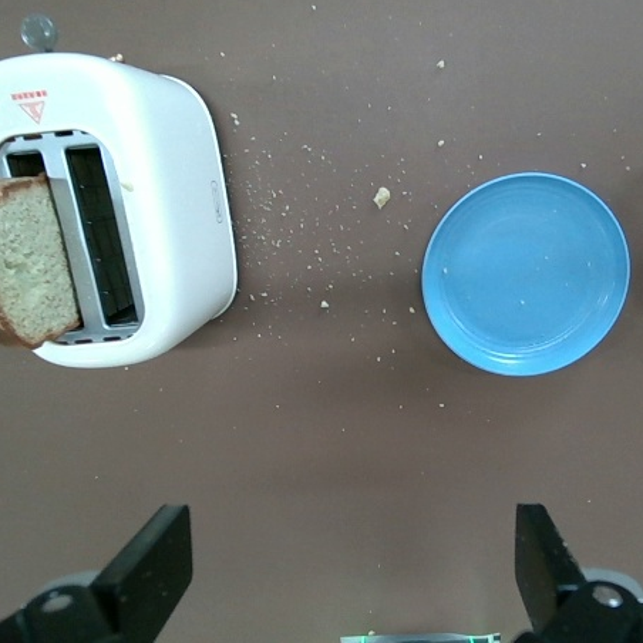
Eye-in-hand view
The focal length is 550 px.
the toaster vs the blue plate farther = The blue plate.
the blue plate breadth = 196 mm.
